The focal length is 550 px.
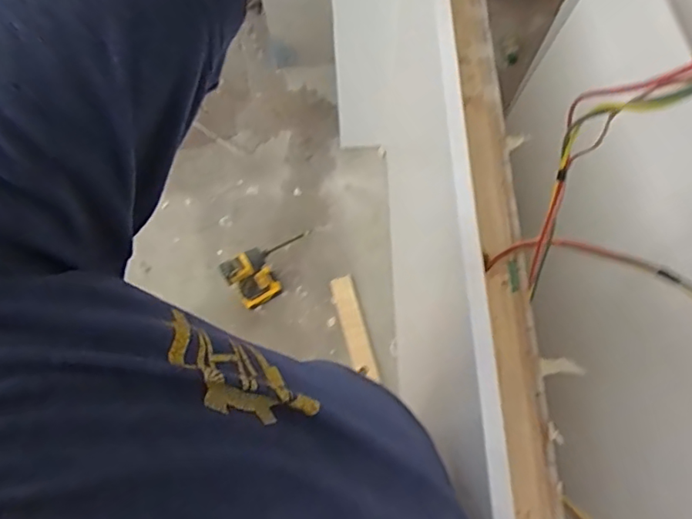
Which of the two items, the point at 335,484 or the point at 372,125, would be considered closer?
the point at 335,484

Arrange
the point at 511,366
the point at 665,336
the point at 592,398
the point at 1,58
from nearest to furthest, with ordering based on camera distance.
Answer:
the point at 1,58
the point at 511,366
the point at 665,336
the point at 592,398

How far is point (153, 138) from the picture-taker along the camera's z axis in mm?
223

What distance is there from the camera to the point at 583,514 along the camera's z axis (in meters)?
0.784

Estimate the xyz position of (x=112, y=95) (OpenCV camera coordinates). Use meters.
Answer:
(-0.077, -0.054, 0.183)

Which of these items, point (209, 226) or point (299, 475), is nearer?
point (299, 475)

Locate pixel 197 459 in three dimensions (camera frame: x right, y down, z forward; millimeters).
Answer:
(-57, 77, 213)

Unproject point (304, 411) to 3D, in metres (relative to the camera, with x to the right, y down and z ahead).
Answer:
(-0.022, 0.078, 0.285)

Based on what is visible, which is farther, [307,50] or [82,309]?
[307,50]

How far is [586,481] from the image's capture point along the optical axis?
78.8cm

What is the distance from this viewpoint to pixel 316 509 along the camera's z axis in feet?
0.877

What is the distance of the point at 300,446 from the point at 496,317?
17.27 inches

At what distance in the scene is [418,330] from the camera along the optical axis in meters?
1.553

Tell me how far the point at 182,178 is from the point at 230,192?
161 mm

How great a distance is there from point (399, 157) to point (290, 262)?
468 mm

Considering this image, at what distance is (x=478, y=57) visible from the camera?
80.1cm

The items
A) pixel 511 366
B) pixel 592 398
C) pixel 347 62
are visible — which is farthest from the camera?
pixel 347 62

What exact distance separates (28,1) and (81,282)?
0.327 feet

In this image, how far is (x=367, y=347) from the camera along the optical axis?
59.81 inches

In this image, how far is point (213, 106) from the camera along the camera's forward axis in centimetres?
200.3

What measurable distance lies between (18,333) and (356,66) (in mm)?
1540

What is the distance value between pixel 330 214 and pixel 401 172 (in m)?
0.251

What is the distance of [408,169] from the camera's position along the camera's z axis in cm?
169.1
